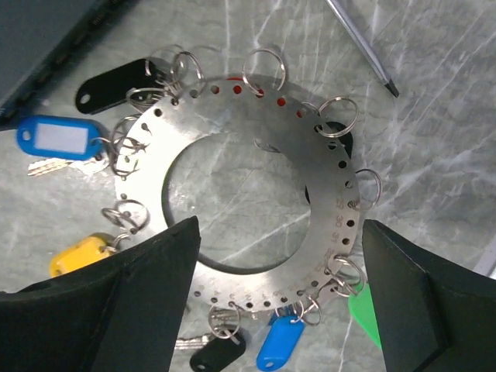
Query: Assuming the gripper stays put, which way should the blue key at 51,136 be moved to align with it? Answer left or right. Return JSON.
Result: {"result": "right"}
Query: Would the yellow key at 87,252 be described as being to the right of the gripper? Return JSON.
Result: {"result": false}
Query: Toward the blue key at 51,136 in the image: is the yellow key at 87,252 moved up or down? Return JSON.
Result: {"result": "up"}
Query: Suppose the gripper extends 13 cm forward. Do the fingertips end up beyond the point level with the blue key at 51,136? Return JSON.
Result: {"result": true}
